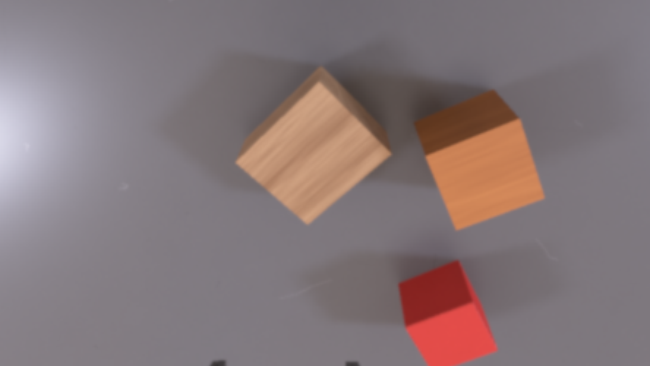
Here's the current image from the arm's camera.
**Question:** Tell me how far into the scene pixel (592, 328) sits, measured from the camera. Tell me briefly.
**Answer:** About 28.6 centimeters.

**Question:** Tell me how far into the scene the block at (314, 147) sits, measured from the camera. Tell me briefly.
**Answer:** About 21.3 centimeters.

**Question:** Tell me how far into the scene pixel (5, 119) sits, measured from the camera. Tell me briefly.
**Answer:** About 23.8 centimeters.

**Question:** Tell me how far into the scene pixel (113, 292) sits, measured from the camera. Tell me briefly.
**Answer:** About 28.2 centimeters.

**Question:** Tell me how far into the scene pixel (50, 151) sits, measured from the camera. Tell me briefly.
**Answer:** About 24.5 centimeters.

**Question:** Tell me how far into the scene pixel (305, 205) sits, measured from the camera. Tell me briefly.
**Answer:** About 22.6 centimeters.

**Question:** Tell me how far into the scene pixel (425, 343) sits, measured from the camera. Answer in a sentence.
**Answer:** The depth is 24.9 centimeters.

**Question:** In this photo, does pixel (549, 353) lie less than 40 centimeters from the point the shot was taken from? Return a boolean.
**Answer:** True

